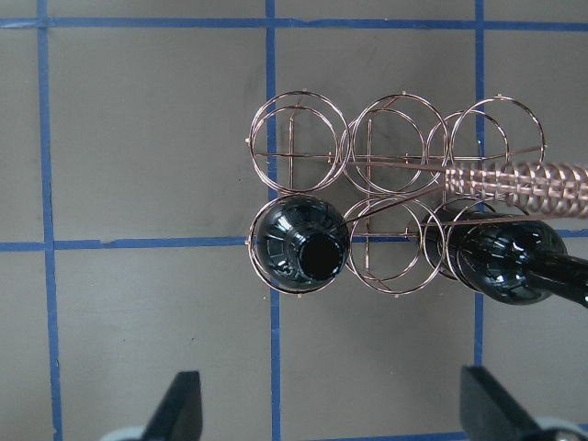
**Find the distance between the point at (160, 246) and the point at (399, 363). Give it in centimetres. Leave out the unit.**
30.1

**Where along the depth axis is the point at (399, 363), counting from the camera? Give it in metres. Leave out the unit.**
0.490

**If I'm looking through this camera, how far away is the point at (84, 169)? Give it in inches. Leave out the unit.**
18.0

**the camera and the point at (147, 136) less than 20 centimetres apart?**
nope

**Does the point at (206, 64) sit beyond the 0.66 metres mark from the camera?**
nope

